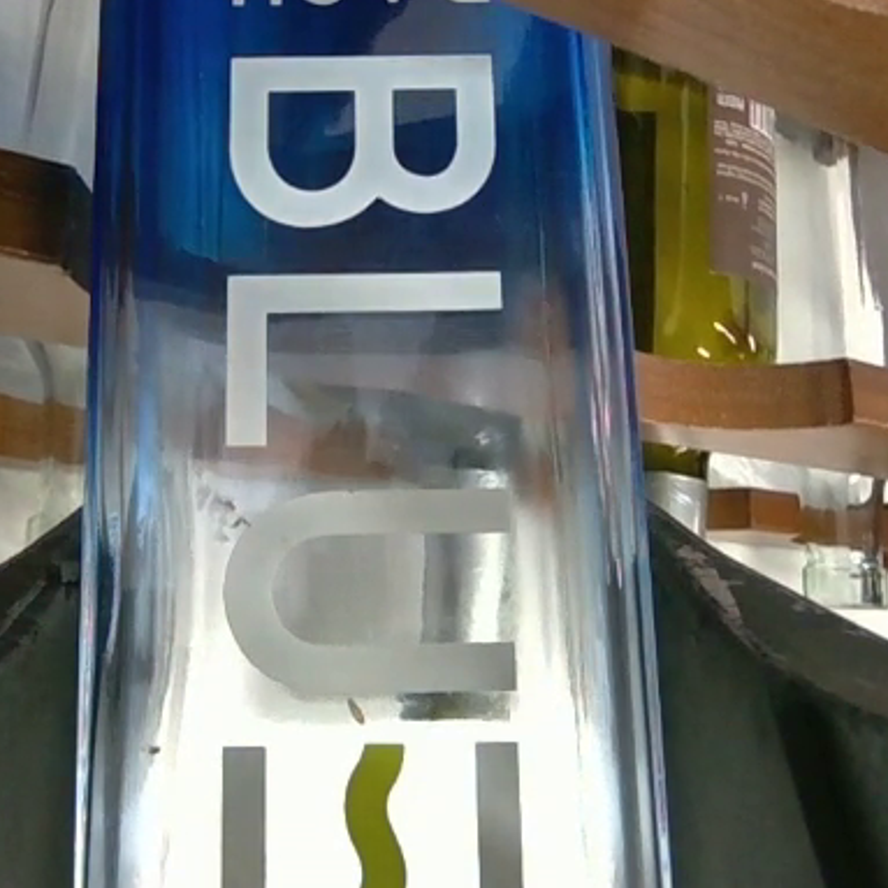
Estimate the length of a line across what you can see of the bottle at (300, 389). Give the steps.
True size ≈ 5.6 cm
Edge pixels: (91, 389), (631, 389)
Size in pixels = 631 - 91 = 540 px
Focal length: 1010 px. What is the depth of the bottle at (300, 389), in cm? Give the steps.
Depth = focal length × true size / size in pixels = 1010 × 5.6 / 540 = 10.5 cm
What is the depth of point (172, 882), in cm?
9.2
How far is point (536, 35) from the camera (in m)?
0.111
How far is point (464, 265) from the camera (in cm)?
10.6
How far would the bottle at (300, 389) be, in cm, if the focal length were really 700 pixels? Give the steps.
Depth = focal length × true size / size in pixels = 700 × 5.6 / 540 = 7.3 cm
